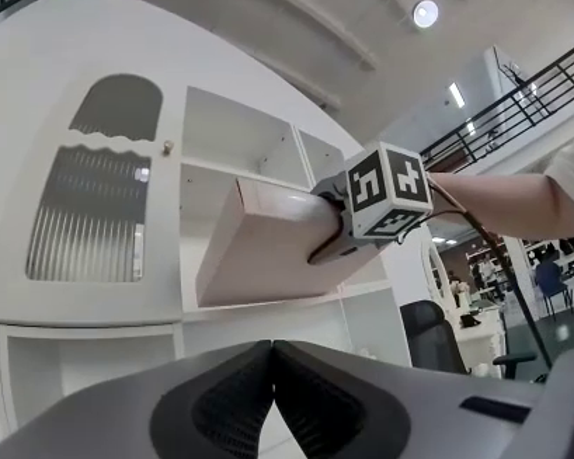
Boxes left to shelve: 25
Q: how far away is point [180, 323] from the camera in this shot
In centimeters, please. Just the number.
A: 27.7
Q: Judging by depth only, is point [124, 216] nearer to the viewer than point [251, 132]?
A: Yes
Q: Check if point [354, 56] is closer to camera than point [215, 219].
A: No
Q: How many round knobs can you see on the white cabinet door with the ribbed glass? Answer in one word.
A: One
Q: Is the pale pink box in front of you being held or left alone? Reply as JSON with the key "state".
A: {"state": "held"}
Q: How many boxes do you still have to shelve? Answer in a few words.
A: 25 boxes
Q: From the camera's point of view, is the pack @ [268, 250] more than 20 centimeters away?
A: Yes
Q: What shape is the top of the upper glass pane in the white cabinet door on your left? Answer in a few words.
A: A rounded arch
